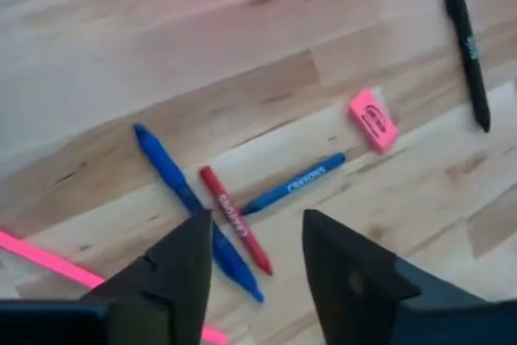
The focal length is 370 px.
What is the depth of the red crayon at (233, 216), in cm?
25.2
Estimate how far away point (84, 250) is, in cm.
21.6
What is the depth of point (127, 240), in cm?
22.4
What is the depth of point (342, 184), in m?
0.274
